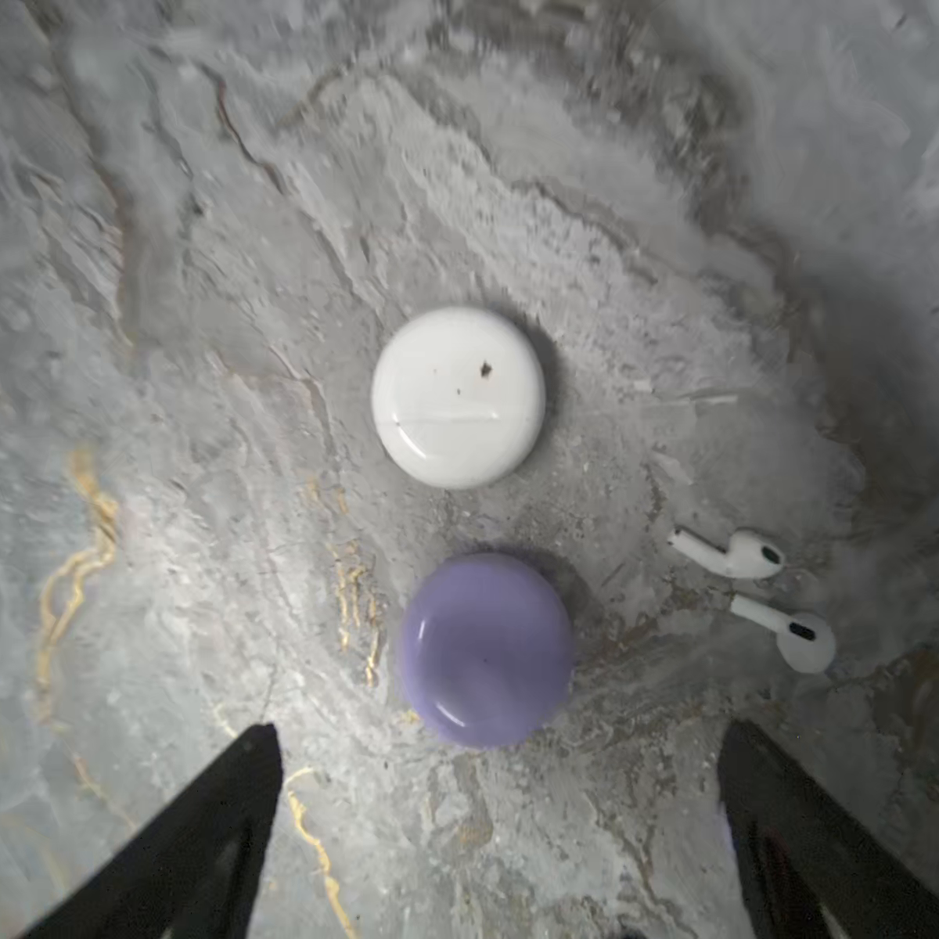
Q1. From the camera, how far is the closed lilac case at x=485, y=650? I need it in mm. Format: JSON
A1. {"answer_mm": 141}

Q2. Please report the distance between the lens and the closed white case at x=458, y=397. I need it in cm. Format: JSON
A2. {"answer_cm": 14.2}

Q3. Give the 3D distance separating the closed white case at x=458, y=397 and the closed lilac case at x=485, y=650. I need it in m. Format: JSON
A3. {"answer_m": 0.064}

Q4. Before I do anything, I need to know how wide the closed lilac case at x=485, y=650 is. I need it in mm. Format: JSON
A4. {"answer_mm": 49}

